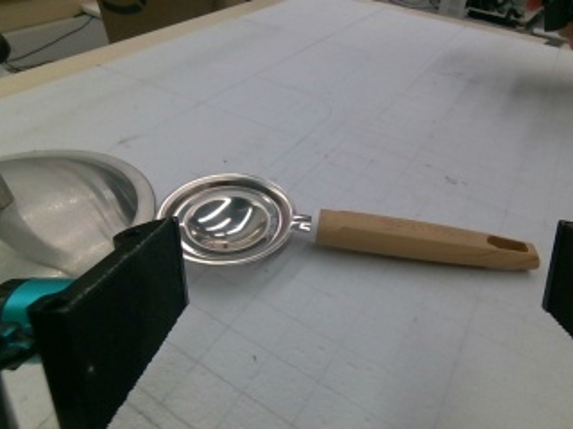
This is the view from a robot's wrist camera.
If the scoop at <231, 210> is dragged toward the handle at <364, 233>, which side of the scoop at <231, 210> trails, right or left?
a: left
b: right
a
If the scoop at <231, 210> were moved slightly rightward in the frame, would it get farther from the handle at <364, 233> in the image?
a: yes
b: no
b
